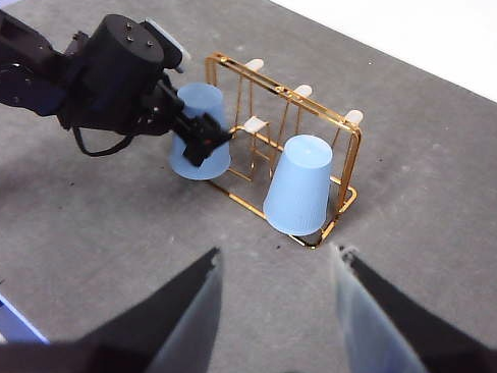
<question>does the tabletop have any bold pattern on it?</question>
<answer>no, it looks mostly plain with no bold pattern.</answer>
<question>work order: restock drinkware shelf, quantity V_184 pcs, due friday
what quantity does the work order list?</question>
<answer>it lists V_184 pcs.</answer>
<question>Robot self-check: advance 20 cm in gripper direction; still short of the rack at <300, 96>? (Y/N)</question>
<answer>Y</answer>
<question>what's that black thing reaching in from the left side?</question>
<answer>it's a black robot gripper.</answer>
<question>Which side of the fingers is the rack at <300, 96> on, and how far over?</question>
<answer>1.9 cm to the right</answer>
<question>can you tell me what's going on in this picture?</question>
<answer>a black robot gripper is at one of two upside-down light blue cups on a gold wire rack, which sits on a dark grey surface.</answer>
